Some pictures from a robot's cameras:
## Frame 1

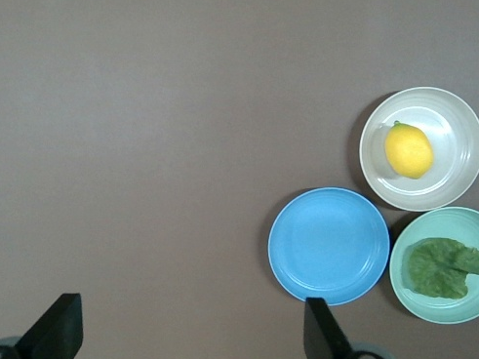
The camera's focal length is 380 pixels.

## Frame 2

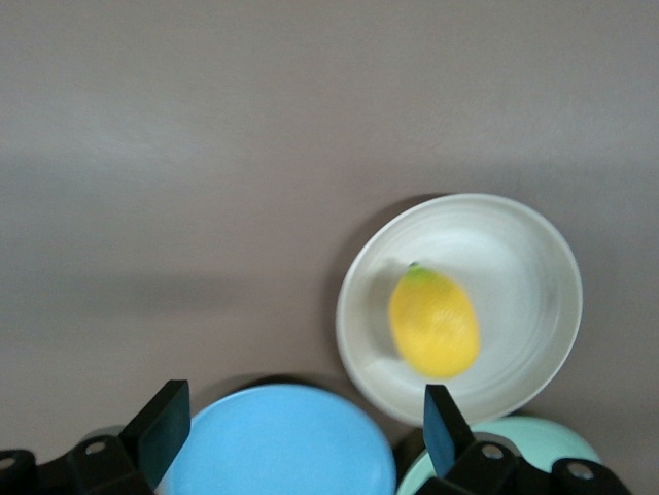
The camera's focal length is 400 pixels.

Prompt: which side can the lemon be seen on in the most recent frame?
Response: Right.

